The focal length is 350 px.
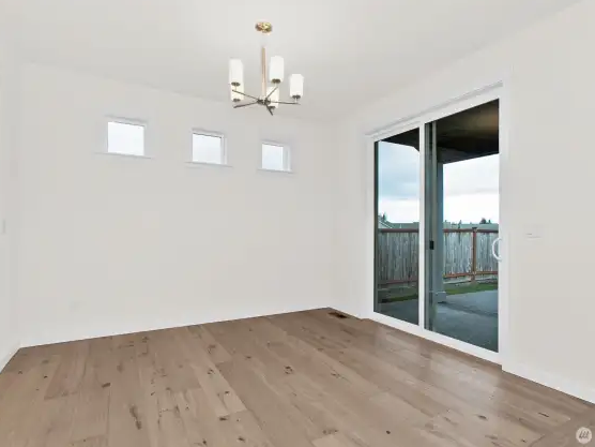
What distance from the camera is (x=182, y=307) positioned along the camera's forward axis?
438 cm

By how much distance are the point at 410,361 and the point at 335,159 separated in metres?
3.21

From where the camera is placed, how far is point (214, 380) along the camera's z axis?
2.81 m

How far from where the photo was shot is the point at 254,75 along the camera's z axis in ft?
12.3

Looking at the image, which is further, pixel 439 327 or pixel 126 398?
pixel 439 327

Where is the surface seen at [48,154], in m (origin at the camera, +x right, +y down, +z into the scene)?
(-2.58, -0.71, 3.73)

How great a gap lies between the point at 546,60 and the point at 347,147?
274 centimetres

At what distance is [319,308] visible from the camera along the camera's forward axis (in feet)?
17.4

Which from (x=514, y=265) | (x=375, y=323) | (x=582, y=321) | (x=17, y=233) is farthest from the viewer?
(x=375, y=323)

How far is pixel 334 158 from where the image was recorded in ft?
17.6

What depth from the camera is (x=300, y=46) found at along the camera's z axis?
3.11 metres

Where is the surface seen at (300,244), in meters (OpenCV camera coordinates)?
(0.05, 0.32, 5.21)

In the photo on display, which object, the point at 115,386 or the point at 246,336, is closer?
the point at 115,386

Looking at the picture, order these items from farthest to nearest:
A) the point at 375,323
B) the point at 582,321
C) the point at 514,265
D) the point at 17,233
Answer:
the point at 375,323, the point at 17,233, the point at 514,265, the point at 582,321

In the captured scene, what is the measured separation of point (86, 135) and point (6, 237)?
129 centimetres

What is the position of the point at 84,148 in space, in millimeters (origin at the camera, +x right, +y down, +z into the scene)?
(-2310, -815, 3876)

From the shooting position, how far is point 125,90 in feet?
13.3

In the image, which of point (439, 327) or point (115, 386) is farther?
point (439, 327)

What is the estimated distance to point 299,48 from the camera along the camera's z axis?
10.3 feet

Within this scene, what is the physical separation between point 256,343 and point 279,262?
154 centimetres

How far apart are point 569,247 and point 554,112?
3.37ft

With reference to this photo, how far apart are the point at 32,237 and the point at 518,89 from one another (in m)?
4.79

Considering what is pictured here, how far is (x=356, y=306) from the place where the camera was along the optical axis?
4820mm
